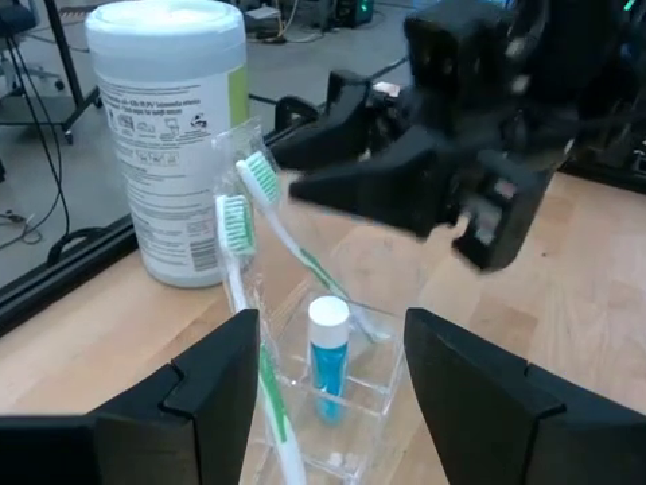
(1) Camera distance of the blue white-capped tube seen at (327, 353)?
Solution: roughly 0.245 m
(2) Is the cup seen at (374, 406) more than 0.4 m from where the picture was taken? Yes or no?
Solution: no
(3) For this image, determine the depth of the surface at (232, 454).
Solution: roughly 0.078 m
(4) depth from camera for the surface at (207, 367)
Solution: roughly 0.072 m
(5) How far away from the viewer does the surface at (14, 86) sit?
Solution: roughly 2.620 m
